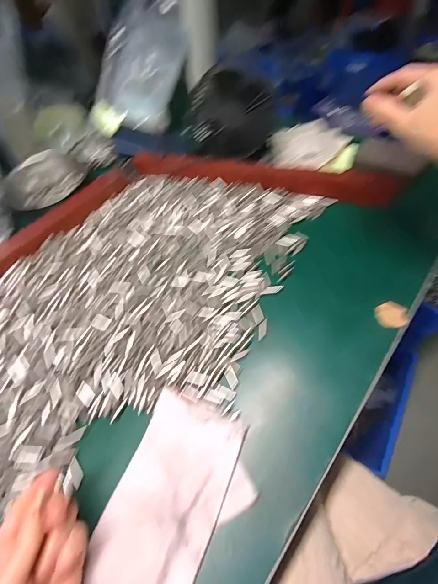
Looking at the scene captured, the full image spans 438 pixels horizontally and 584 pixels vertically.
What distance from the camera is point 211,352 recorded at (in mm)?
340

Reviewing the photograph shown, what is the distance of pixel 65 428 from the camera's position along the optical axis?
30.8 centimetres

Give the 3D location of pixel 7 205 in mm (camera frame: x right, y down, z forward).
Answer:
(-310, -127, 458)

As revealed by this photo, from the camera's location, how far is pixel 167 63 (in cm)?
52.5

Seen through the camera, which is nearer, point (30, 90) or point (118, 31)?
point (30, 90)

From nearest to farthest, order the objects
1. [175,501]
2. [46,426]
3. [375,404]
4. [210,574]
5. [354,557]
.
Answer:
[210,574] < [175,501] < [46,426] < [354,557] < [375,404]

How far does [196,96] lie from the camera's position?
492mm

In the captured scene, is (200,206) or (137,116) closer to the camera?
(200,206)

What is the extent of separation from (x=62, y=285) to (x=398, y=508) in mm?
522

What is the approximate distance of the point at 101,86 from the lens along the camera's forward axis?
0.525 meters

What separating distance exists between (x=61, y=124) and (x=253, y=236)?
39.2cm

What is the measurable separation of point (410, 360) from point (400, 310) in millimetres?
710

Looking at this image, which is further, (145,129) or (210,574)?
(145,129)

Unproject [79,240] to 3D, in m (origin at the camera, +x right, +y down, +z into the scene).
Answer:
(-0.200, -0.074, 0.449)

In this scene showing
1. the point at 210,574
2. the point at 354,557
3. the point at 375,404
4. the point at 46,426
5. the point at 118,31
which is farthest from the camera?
the point at 375,404

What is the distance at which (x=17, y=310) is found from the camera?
1.271 ft

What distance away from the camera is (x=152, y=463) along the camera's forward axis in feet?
0.924

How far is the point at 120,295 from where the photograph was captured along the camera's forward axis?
38.3 cm

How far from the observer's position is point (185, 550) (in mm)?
245

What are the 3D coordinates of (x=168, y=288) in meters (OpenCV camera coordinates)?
(-0.061, -0.004, 0.381)

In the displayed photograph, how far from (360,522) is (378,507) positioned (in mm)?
34

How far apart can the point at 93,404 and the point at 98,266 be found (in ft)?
0.588

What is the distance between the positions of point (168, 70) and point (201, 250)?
342 millimetres
